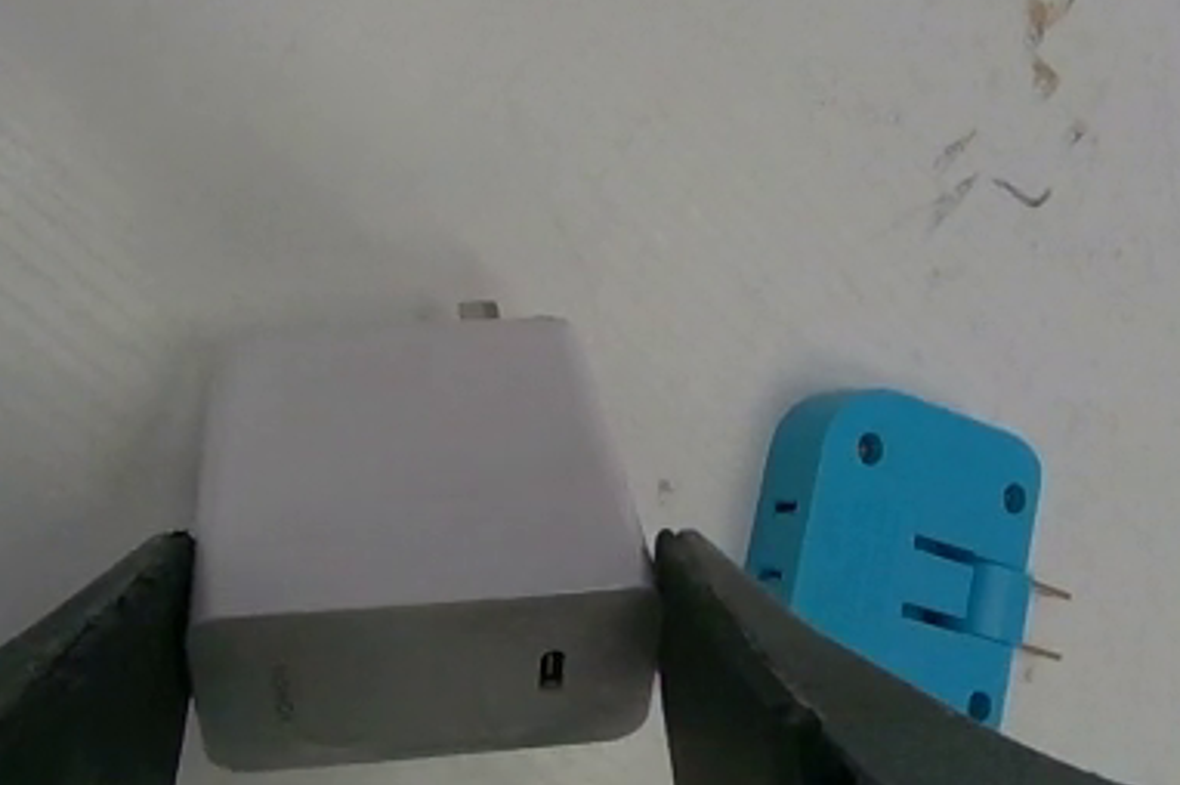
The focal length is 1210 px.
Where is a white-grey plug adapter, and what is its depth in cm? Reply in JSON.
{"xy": [421, 585], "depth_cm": 13.3}
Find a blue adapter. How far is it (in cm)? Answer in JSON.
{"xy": [894, 530], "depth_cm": 21.5}
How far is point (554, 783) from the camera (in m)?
0.20
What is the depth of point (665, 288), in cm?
21.9
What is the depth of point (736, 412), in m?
0.22
